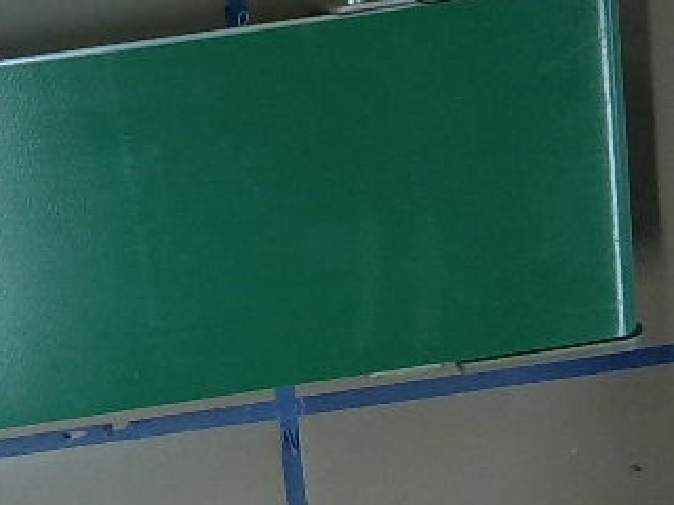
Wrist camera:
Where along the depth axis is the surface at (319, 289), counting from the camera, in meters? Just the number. 0.402
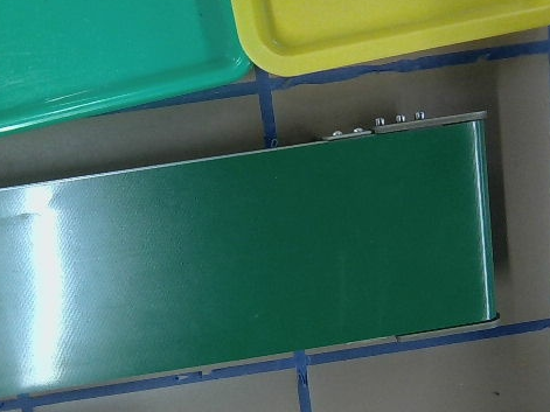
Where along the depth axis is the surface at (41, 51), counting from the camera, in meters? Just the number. 0.422
